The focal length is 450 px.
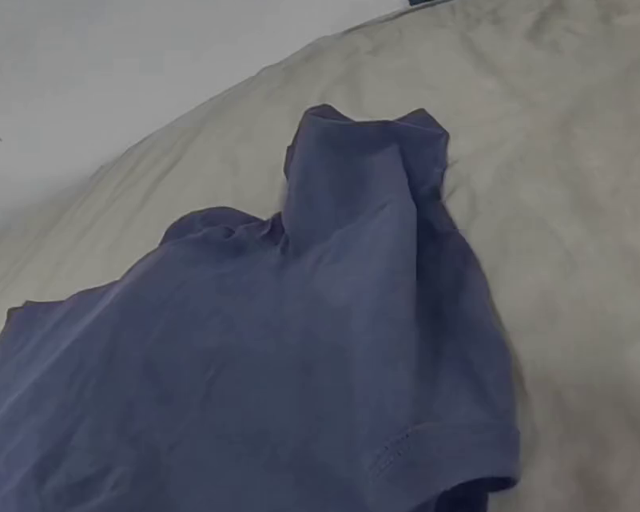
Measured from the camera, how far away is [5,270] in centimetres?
80.7

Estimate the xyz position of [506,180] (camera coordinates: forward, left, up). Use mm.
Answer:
(273, -117, 51)

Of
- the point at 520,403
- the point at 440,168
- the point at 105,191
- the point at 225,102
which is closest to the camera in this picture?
the point at 520,403

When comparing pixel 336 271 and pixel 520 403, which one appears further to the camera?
pixel 336 271

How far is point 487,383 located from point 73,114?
1.306m

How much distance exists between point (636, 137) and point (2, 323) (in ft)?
2.458

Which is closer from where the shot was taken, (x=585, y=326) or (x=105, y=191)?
(x=585, y=326)

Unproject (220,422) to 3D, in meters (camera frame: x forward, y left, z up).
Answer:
(0.221, 0.054, -0.083)

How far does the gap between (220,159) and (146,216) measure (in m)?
0.112

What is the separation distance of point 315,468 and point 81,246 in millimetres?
543

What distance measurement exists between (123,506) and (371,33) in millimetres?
831

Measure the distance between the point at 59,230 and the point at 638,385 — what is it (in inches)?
34.51

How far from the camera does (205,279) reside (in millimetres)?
308

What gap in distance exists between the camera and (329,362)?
0.705 ft

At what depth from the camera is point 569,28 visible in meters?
0.423

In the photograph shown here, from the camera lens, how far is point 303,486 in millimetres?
178

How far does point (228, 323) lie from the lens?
26.8cm

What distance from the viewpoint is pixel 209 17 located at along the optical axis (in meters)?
0.992

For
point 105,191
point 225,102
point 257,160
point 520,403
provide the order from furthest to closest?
point 225,102 > point 105,191 > point 257,160 > point 520,403

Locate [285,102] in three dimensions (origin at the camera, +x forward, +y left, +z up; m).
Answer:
(0.633, 0.053, 0.219)

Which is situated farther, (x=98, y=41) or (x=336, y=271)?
(x=98, y=41)

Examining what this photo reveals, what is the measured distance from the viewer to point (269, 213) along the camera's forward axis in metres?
0.378

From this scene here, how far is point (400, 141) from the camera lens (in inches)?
12.49
